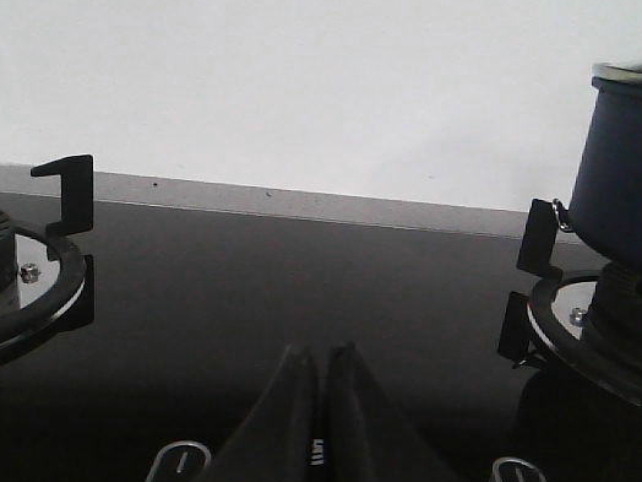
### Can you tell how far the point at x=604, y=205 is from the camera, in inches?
Approximately 12.1 inches

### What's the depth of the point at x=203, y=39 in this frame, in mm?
Approximately 520 millimetres

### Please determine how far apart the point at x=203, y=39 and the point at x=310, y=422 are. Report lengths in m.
Approximately 0.488 metres

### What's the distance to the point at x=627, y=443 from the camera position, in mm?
Approximately 271 millimetres

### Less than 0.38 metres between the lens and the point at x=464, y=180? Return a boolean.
False

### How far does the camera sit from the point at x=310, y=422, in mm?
Approximately 87 millimetres

